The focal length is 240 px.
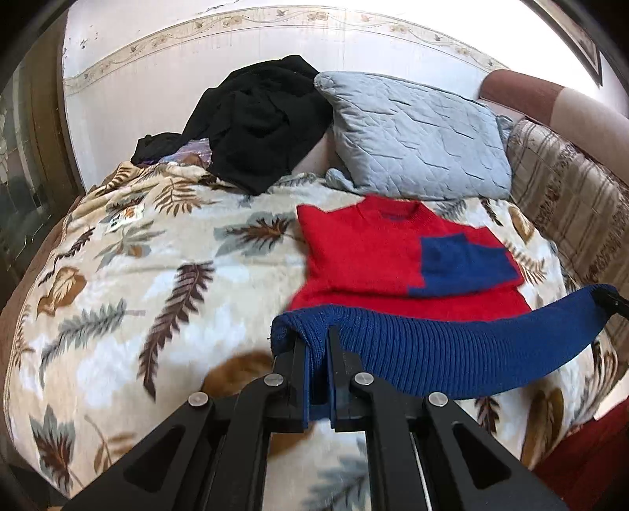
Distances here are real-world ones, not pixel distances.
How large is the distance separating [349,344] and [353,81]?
1.934ft

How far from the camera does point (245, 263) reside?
0.335 m

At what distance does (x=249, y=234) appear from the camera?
38.7 cm

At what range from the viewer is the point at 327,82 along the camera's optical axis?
456 mm

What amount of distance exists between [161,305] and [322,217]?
27.1 cm

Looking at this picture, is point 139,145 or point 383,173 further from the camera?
point 139,145

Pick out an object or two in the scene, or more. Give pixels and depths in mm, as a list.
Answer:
- grey quilted pillow (416,137): 467 mm
- red-and-blue knit sweater (377,255): 327 mm
- black garment (259,122): 494 mm
- leaf-print blanket (137,275): 297 mm

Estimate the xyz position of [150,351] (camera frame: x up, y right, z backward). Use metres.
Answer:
(-0.094, -0.188, -0.220)

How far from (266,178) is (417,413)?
0.539 m

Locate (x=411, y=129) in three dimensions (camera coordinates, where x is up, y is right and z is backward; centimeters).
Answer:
(33.3, 23.1, -46.6)

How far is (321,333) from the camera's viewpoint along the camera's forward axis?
0.368 ft

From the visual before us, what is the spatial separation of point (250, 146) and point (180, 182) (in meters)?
0.189

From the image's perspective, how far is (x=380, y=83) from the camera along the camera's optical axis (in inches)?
17.68

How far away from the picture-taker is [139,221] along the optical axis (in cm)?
39.5

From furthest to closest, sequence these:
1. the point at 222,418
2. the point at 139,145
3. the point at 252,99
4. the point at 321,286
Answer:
the point at 139,145, the point at 252,99, the point at 321,286, the point at 222,418

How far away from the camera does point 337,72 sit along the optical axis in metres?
0.448

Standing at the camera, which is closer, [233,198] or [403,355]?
[403,355]

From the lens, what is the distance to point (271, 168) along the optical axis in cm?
52.7
